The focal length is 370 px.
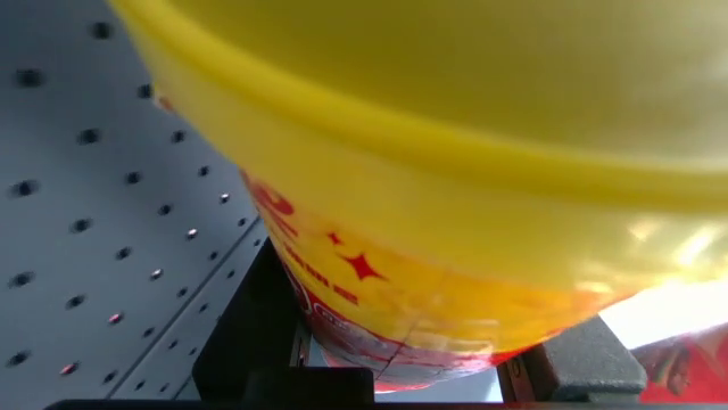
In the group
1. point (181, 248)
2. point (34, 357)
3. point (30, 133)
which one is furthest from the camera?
point (181, 248)

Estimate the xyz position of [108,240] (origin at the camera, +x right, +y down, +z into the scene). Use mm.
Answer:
(-112, 13, 163)

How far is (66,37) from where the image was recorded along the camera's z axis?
121 millimetres

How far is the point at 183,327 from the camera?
0.756 feet

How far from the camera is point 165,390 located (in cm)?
24.1

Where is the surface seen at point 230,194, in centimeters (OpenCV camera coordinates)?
(-7.7, -0.9, 21.7)

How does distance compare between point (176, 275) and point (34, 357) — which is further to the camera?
point (176, 275)

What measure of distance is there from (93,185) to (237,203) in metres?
0.084

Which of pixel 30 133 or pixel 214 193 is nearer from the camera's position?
pixel 30 133

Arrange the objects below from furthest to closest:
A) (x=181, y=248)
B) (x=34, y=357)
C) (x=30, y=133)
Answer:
1. (x=181, y=248)
2. (x=34, y=357)
3. (x=30, y=133)

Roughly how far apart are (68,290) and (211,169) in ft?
0.270

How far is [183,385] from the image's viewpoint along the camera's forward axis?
0.830ft

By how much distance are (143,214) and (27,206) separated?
0.149 feet

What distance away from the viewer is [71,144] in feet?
0.443

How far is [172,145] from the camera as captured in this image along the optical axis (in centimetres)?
17.1

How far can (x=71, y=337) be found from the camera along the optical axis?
0.549ft

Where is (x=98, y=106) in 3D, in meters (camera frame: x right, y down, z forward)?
(-0.098, -0.039, 0.138)

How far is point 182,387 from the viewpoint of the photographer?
0.825 feet

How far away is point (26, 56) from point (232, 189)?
11.2cm

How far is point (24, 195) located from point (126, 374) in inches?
4.91

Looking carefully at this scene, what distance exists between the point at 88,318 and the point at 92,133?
0.289ft

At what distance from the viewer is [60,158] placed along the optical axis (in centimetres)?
13.4

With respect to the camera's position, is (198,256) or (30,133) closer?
(30,133)
